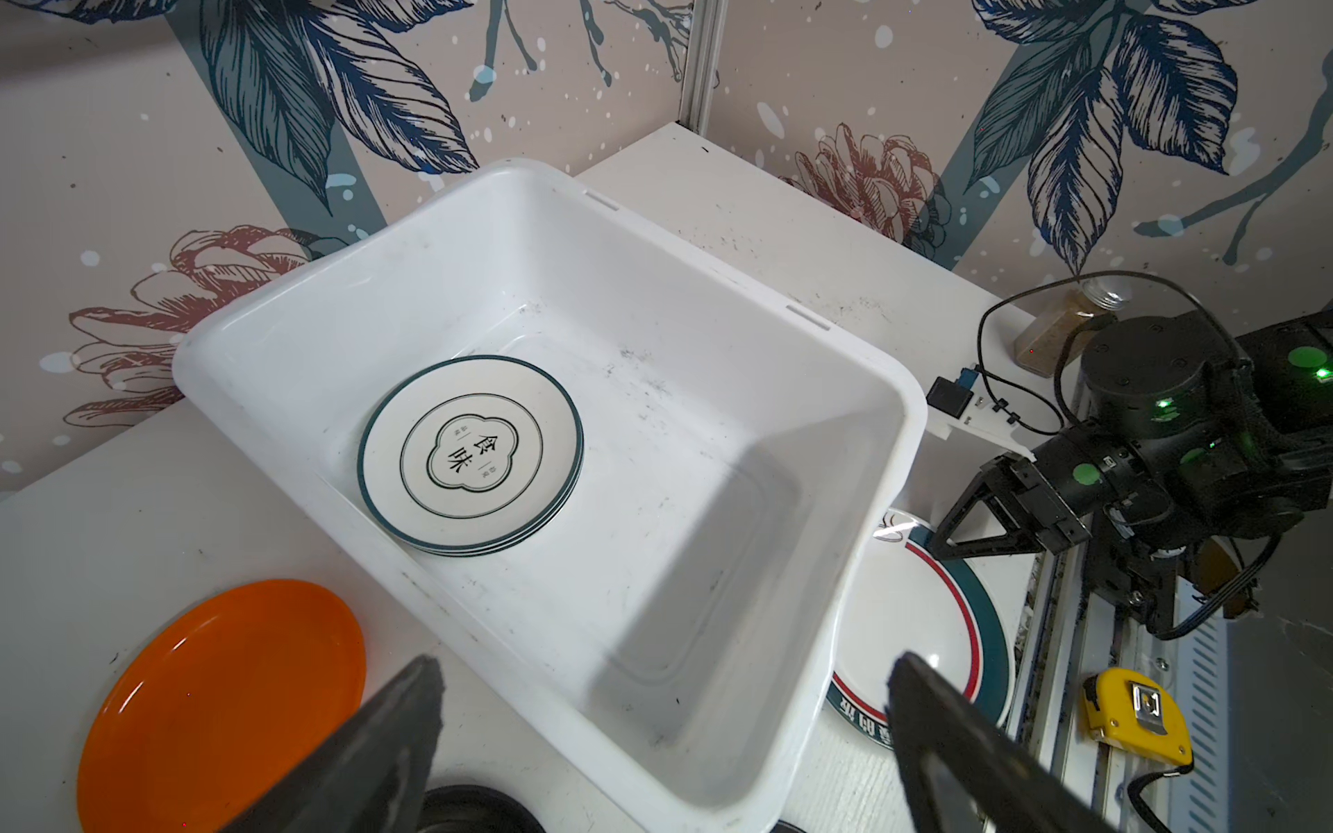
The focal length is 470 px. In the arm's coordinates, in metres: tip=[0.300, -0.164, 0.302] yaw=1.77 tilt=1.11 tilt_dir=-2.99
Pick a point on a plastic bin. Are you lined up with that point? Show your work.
Plastic bin: pixel (911, 403)
Going straight down, the gripper lands at: (620, 755)
Offset right in the picture ≈ 0.198 m
Offset up in the picture ≈ 0.188 m
Picture right, in the arm's axes = (cos(yaw), sin(yaw)) = (cos(1.77), sin(1.77)) = (-0.198, 0.980)
Picture up, in the arm's axes = (-sin(yaw), cos(yaw)) = (-0.980, -0.198)
Move = offset right × picture right + offset up × picture up = 0.198 × (-0.198, 0.980) + 0.188 × (-0.980, -0.198) = (-0.223, 0.157) m
Target = tip + move = (0.300, -0.164) + (-0.223, 0.157) = (0.077, -0.007) m
Length of the move = √((-0.223)² + 0.157²) = 0.273 m
Lined up (within 0.02 m)? 0.273 ≥ 0.02, so no
